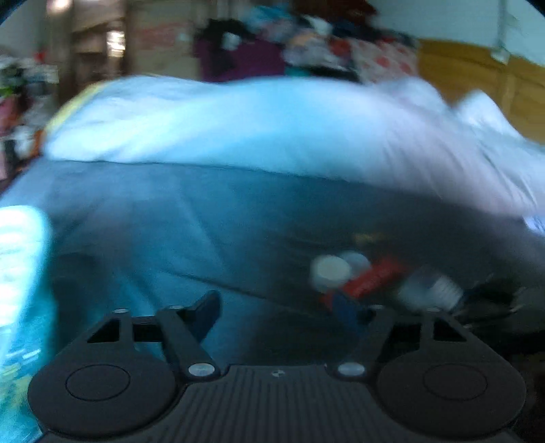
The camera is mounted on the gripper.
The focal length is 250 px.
> ok so point (x=166, y=255) and point (x=437, y=212), which one is further away from the camera in this shot
Point (x=437, y=212) is deeper.
> Distance from point (x=363, y=208) to point (x=271, y=125) in inches?
It's about 9.5 inches.
> Let me know the depth of point (x=419, y=129). [inches]
The depth is 18.1 inches.
> Distance, point (x=437, y=212) to point (x=419, y=129) in inches?
They're about 7.2 inches apart.
> Camera distance of point (x=396, y=207) in inches?
17.5 inches from the camera.
